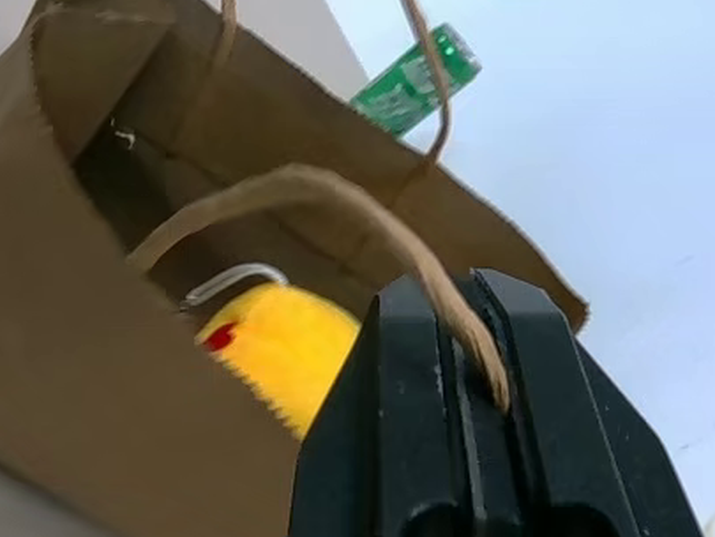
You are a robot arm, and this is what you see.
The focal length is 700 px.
[INFO] viewer distance to the spot at (205, 106): 27.8 centimetres
[INFO] estimated depth of the spot at (465, 340): 7.0 centimetres
[INFO] less depth (the spot at (336, 437) vs the spot at (475, 237)): the spot at (336, 437)
[INFO] sensor-to-spot at (433, 377) distance: 6.7 centimetres
[INFO] lens-to-spot at (454, 348) distance: 7.0 centimetres
